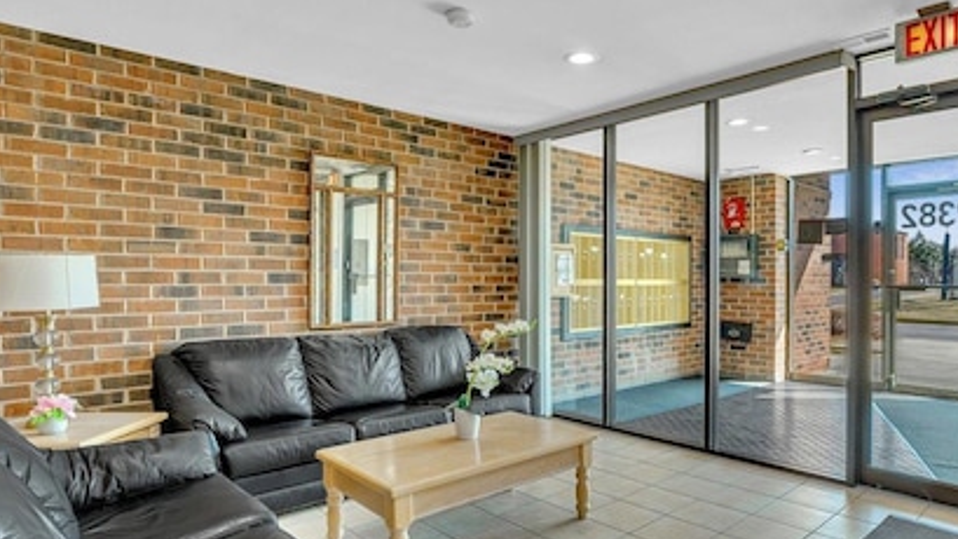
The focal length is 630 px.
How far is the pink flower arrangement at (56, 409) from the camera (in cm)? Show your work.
Endpoints: (27, 417), (78, 407)
Actual size ≈ 22.5 cm
Size in the image = √((78 - 27)² + (417 - 407)²) = 52 px
Depth = focal length × actual size / size in the image = 630 × 22.5 / 52 = 272.6 cm
